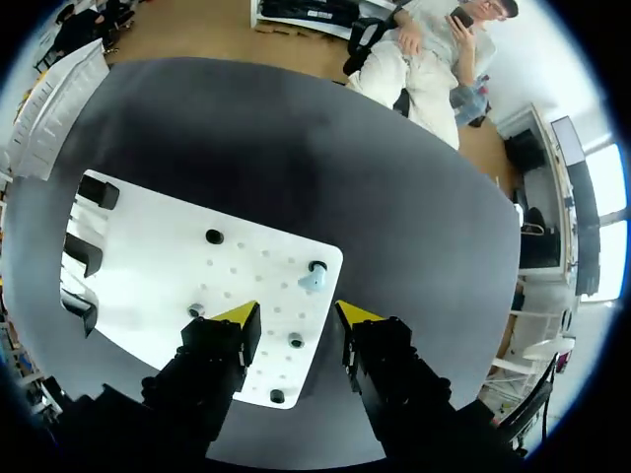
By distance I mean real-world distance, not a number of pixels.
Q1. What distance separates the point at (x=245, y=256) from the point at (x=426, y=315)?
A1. Roughly 18.8 cm

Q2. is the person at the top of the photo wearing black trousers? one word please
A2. no

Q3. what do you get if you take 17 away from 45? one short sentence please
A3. 45 minus 17 is 28.

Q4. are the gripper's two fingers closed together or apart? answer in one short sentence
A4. the gripper's two fingers are apart.

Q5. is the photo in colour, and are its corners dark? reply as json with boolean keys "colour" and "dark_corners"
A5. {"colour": true, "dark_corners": true}

